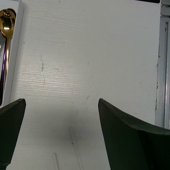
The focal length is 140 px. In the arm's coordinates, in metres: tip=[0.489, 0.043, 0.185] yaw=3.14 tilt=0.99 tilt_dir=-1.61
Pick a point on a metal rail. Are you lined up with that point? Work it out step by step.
Metal rail: pixel (166, 70)
Where the gripper would land if lowered straight down: (61, 102)
Offset right in the picture ≈ 0.270 m
Offset up in the picture ≈ 0.080 m
Picture right, in the arm's axes = (cos(yaw), sin(yaw)) = (cos(3.14), sin(3.14)) = (-1.000, 0.002)
Picture up, in the arm's axes = (-sin(yaw), cos(yaw)) = (-0.002, -1.000)
Move = offset right * picture right + offset up * picture up = 0.270 * (-1.000, 0.002) + 0.080 * (-0.002, -1.000) = (-0.270, -0.079) m
Goal = tip + move = (0.489, 0.043) + (-0.270, -0.079) = (0.219, -0.036) m
Distance to move = sqrt((-0.270)^2 + (-0.079)^2) = 0.281 m
Lined up (within 0.02 m)? 0.281 >= 0.02, so no
